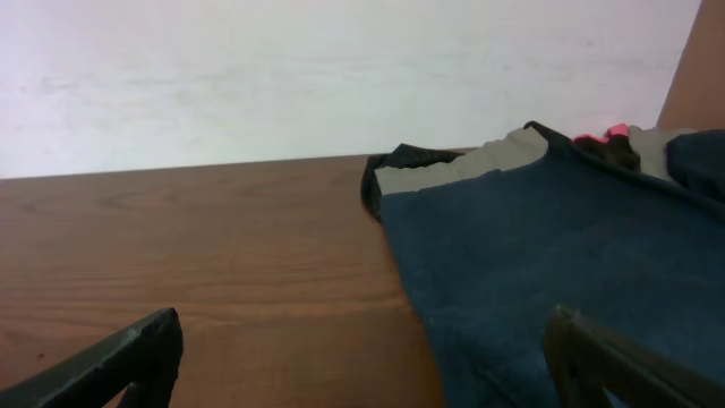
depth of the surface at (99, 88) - 54 centimetres
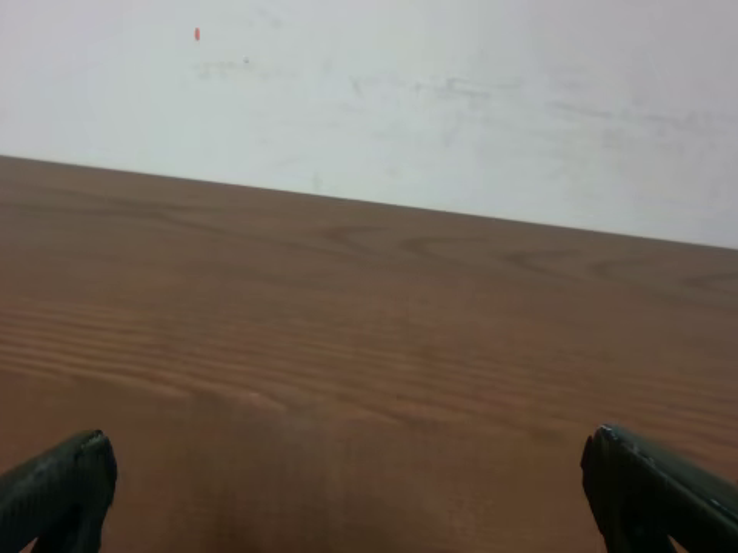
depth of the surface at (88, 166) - 60 centimetres
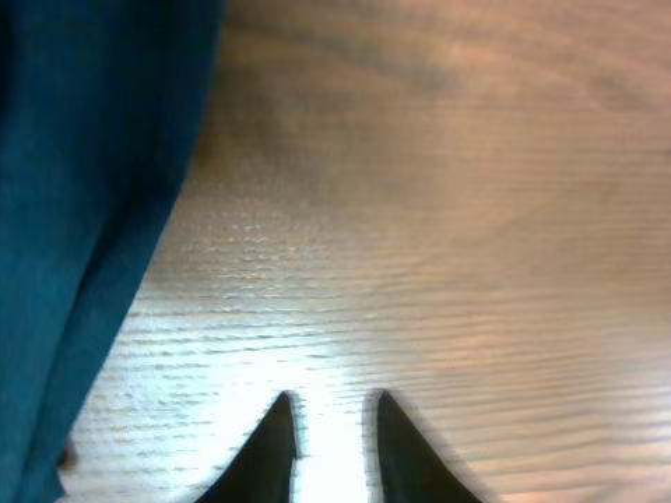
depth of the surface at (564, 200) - 19 centimetres
